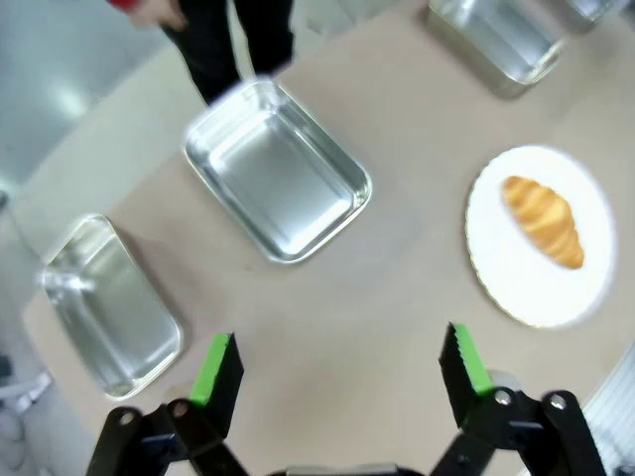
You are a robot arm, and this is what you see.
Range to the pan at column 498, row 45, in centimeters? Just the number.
41.9
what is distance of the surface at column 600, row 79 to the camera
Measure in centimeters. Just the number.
41.9
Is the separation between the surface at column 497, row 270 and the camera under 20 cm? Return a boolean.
False
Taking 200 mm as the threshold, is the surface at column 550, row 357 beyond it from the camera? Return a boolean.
True
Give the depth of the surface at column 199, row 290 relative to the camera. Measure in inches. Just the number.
15.0
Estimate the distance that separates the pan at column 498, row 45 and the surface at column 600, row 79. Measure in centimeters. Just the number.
21.0
